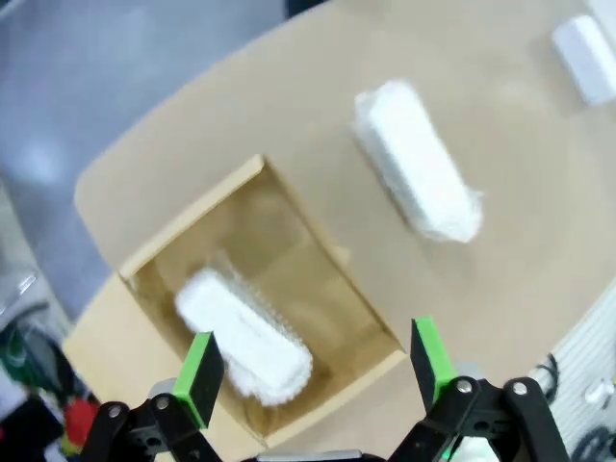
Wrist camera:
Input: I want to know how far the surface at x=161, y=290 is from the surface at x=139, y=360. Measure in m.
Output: Roughly 0.086 m in a straight line.
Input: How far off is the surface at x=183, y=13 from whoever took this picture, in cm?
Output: About 124.7 cm from the camera.
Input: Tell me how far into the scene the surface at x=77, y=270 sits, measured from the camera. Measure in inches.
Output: I'd estimate 50.0 in.
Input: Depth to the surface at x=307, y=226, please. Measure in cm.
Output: I'd estimate 40.3 cm.
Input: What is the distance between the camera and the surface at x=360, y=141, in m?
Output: It's roughly 0.399 m from the lens.
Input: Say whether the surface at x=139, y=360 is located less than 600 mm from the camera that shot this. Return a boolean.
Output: true
